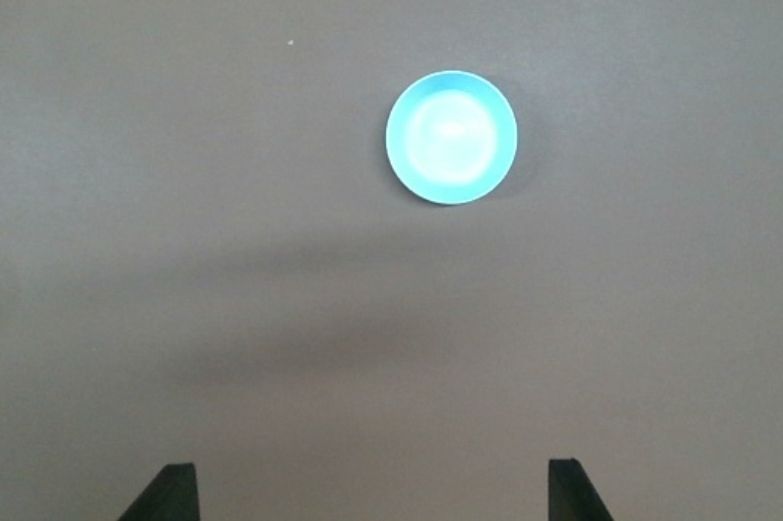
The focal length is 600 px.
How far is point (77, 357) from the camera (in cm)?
64.5
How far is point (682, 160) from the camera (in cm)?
58.3
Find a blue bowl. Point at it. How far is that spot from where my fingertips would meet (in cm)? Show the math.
Where the fingertips would meet: at (373, 470), depth ≈ 16.4 cm
Blue bowl: at (453, 137), depth ≈ 58.4 cm
Forward = object depth − fingertip depth = 58.4 − 16.4 = 42.0 cm
Right of the fingertips ≈ 5.0 cm
Down from the fingertips ≈ -17.4 cm
Straight-line distance = √(forward² + right² + down²) = √(42.0² + 5.0² + (-17.4)²) = 45.7 cm
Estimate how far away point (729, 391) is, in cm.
62.1
